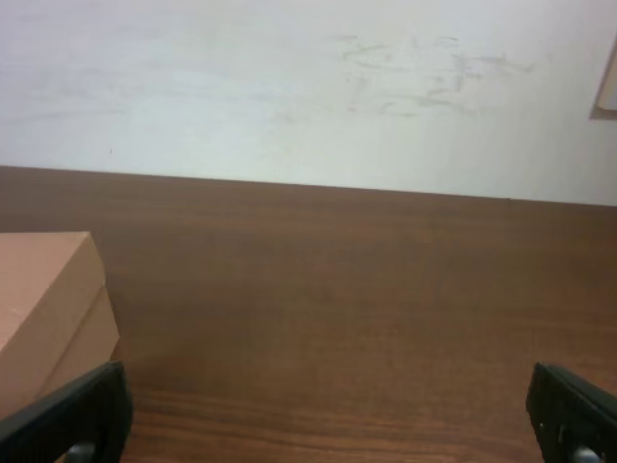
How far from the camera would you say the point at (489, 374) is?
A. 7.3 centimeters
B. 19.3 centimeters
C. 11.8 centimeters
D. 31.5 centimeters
D. 31.5 centimeters
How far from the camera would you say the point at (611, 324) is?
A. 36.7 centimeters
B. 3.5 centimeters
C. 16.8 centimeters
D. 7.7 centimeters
A. 36.7 centimeters
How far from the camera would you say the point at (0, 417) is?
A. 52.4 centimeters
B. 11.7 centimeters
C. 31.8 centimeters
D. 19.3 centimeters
D. 19.3 centimeters
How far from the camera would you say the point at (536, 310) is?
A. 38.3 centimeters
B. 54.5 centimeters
A. 38.3 centimeters
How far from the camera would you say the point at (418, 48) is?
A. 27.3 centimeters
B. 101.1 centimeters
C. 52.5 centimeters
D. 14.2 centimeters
C. 52.5 centimeters
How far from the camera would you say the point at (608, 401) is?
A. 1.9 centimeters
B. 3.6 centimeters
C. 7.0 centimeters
C. 7.0 centimeters
